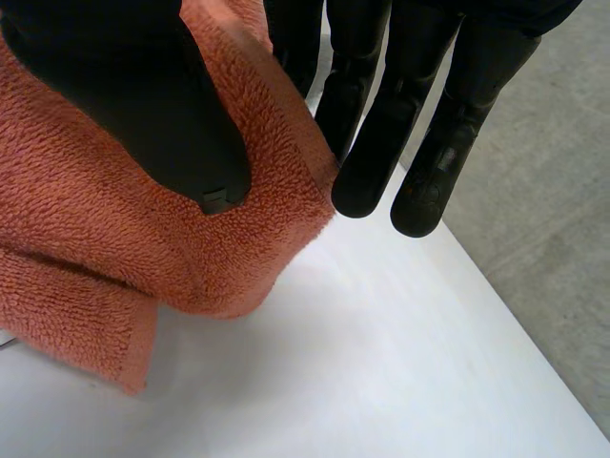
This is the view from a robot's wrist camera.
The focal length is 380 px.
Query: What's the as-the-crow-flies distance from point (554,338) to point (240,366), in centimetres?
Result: about 52.2 cm
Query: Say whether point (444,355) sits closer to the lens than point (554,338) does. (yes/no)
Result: yes
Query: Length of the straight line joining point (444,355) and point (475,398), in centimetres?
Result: about 4.2 cm
